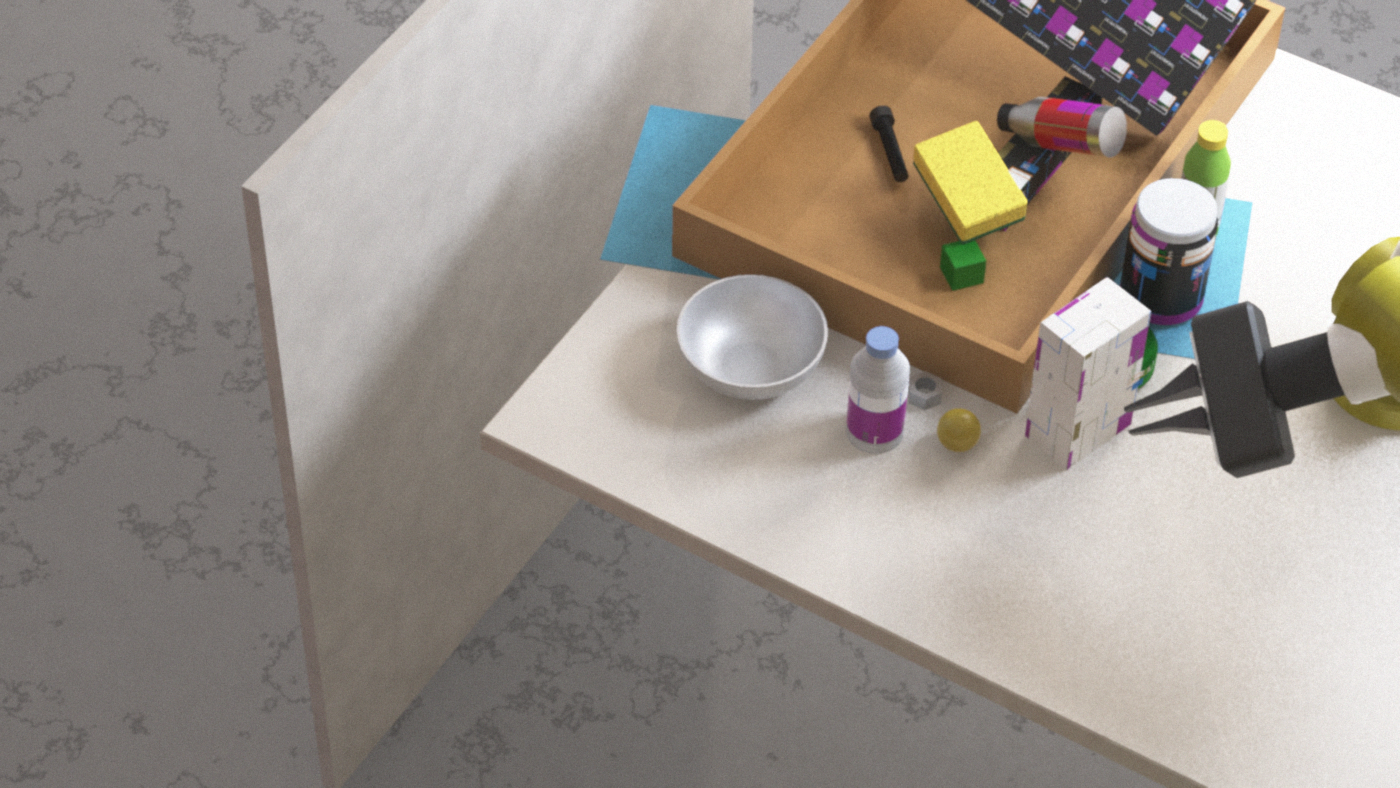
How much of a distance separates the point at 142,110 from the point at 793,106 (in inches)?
58.58

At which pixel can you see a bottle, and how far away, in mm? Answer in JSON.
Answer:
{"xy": [877, 393], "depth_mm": 3074}

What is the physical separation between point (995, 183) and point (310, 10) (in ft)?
5.696

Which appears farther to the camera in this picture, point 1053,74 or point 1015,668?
point 1053,74

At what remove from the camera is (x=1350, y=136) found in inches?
135.34

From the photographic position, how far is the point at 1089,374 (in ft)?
9.958

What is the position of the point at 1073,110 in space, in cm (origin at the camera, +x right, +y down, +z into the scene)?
(38.2, -29.0, 329.7)

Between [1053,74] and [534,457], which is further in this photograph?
[1053,74]

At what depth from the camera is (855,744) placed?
3893 millimetres

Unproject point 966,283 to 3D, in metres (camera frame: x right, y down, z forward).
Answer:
(0.271, -0.112, 3.276)

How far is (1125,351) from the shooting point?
3059 mm

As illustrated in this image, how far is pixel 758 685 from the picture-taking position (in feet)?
12.953

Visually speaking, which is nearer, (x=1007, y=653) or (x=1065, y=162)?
(x=1007, y=653)

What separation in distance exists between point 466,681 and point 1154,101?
1.160m

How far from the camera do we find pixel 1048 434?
3.123 m

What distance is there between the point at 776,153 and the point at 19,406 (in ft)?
4.269

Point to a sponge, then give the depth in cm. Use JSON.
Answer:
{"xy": [969, 182], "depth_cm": 327.2}

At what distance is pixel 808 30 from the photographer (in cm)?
471.7

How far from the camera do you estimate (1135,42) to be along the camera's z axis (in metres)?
3.362
